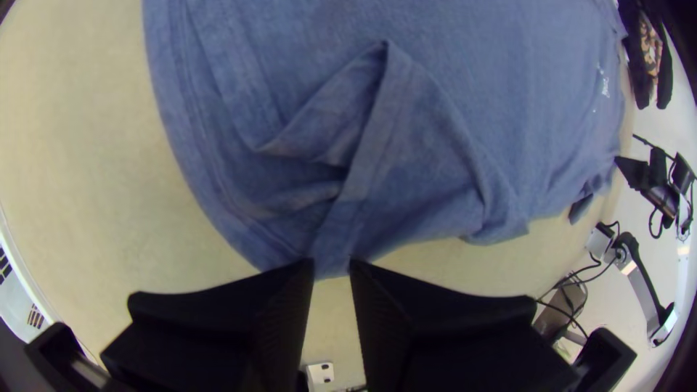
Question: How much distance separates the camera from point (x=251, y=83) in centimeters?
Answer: 10.0 cm.

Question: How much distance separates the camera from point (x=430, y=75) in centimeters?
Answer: 11.3 cm.

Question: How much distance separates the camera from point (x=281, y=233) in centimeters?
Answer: 13.1 cm.

